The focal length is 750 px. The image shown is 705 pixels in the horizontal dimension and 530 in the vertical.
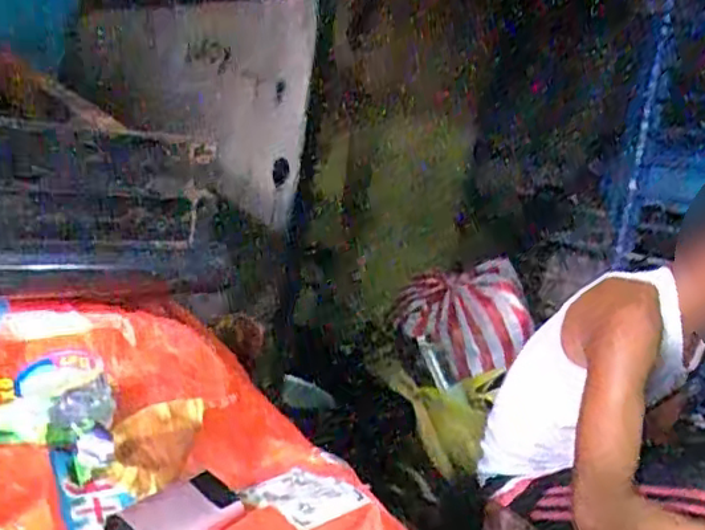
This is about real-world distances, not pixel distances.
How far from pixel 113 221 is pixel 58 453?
0.718 feet

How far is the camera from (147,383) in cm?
63.5

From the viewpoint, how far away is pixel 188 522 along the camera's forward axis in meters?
0.491

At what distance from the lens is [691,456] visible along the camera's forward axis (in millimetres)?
1380

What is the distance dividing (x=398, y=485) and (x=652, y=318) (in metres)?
0.782

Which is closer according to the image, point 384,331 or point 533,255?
point 384,331

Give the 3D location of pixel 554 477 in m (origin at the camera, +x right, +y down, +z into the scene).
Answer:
(0.328, 0.345, 1.216)

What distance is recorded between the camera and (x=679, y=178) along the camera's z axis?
171.5cm

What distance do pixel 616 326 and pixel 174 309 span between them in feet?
2.078

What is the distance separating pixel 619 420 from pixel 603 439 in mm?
34

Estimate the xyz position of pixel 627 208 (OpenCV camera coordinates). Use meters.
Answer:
(0.649, -0.133, 1.768)

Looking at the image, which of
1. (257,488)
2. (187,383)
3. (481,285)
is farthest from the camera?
(481,285)

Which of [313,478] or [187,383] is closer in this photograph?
[313,478]

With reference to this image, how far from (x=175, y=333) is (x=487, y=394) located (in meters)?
1.010

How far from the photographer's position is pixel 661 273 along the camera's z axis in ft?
3.805

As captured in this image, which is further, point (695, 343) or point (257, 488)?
point (695, 343)

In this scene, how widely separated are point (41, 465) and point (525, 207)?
143.5 cm

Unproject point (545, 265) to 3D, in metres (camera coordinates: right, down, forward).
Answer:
(0.477, 0.002, 1.853)

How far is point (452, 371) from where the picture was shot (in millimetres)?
1690

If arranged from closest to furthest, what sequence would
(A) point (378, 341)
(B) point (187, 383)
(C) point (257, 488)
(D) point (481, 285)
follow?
1. (C) point (257, 488)
2. (B) point (187, 383)
3. (A) point (378, 341)
4. (D) point (481, 285)

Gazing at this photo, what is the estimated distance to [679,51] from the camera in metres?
1.549

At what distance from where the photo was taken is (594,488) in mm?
1031

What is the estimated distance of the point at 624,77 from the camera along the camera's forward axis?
1578mm
